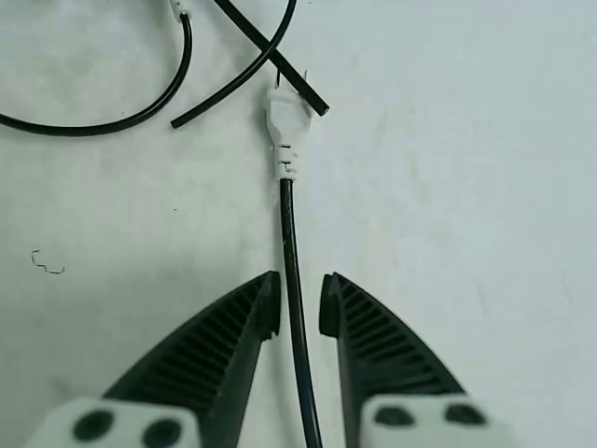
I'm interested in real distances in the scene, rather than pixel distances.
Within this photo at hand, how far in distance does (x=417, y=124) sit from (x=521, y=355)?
4.43 inches

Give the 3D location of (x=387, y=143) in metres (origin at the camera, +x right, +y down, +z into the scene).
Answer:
(0.044, -0.035, 0.198)

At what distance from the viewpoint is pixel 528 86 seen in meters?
0.23

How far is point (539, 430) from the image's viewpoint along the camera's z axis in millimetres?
172

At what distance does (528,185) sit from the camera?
8.23 inches

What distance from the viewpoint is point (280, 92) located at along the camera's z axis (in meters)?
0.18

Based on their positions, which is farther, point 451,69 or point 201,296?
point 451,69

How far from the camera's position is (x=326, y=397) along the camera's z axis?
0.518ft

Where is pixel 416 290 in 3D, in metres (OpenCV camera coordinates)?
(0.052, 0.031, 0.179)

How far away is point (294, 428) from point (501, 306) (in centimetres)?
10.3

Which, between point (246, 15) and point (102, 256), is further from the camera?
point (246, 15)

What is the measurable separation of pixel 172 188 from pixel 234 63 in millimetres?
67

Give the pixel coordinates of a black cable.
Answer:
(290, 234)

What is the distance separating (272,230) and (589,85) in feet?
0.68

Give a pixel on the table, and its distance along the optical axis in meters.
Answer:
(466, 186), 0.201 meters

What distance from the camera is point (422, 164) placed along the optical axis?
199 mm

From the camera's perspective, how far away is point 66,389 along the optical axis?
0.459 feet

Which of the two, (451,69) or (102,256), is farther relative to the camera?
(451,69)

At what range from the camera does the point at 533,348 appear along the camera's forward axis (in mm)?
182
